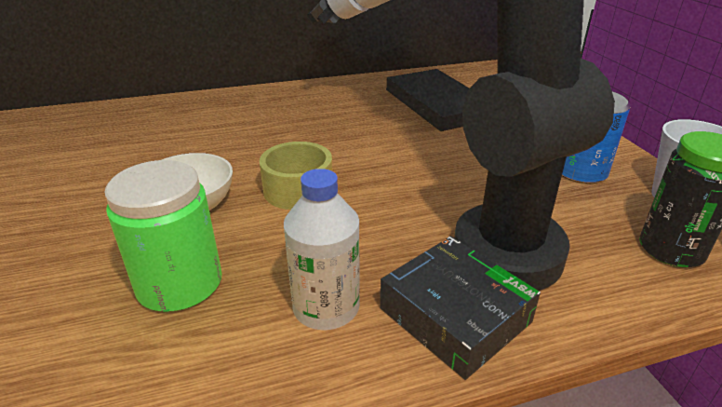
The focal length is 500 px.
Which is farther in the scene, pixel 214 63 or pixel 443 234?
pixel 214 63

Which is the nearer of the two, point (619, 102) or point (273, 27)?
point (619, 102)

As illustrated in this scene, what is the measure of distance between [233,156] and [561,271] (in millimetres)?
472

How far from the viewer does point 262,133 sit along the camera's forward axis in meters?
0.80

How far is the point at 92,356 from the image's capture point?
17.74 inches

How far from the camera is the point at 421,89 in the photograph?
0.88 m

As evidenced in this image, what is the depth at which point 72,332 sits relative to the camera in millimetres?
472

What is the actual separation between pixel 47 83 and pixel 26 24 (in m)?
0.10

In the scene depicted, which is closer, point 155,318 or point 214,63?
point 155,318

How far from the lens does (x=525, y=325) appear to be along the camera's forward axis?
1.532 feet

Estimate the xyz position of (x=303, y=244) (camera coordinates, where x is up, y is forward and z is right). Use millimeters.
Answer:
(-34, 418, -47)

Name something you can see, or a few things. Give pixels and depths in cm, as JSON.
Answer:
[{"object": "bottle", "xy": [323, 253], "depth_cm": 42.0}, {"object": "box", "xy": [431, 97], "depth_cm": 85.6}]

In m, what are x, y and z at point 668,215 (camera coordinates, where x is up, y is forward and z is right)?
(-0.013, 0.517, 0.319)

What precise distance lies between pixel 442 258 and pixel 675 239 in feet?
0.82

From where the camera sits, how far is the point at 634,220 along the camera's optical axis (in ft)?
2.00

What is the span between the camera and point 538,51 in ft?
1.33

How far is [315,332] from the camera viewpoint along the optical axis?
470 mm

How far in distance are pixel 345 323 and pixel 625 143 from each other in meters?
0.56
